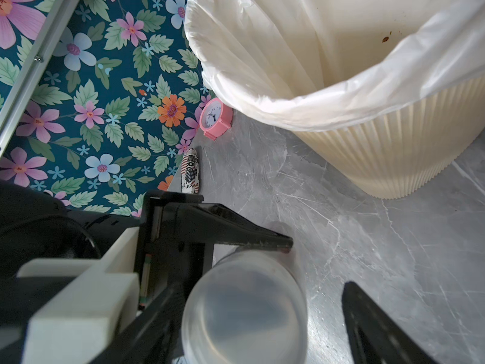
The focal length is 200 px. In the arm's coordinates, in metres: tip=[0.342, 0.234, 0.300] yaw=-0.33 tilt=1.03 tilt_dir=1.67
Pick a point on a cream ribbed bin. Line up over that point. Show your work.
Cream ribbed bin: pixel (391, 152)
Where the gripper would land: (365, 283)
Gap right in the picture ≈ 0.068 m
Gap up in the picture ≈ 0.083 m
Picture right, in the arm's axes = (cos(yaw), sin(yaw)) = (cos(-0.33), sin(-0.33)) = (0.946, -0.324)
Picture up, in the arm's axes = (-sin(yaw), cos(yaw)) = (0.324, 0.946)
Move = gap right × picture right + gap up × picture up = 0.068 × (0.946, -0.324) + 0.083 × (0.324, 0.946) = (0.091, 0.056) m
Goal = tip + move = (0.342, 0.234) + (0.091, 0.056) = (0.433, 0.290) m
Distance to move = √(0.091² + 0.056²) = 0.107 m
Lined up before moving (within 0.02 m)? 0.107 ≥ 0.02, so no
